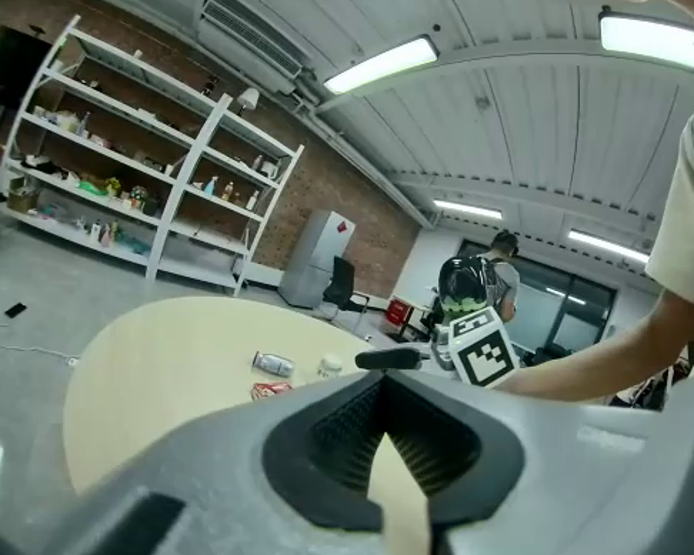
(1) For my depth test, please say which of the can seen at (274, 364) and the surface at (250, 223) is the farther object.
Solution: The surface at (250, 223)
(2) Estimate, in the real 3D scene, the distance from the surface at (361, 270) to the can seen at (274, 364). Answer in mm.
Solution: 4215 mm
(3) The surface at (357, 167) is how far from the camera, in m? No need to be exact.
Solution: 3.55 m
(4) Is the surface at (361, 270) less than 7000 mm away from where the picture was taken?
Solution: Yep
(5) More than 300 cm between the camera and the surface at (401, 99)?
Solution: Nope
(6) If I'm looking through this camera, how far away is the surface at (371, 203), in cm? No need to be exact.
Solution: 417 cm
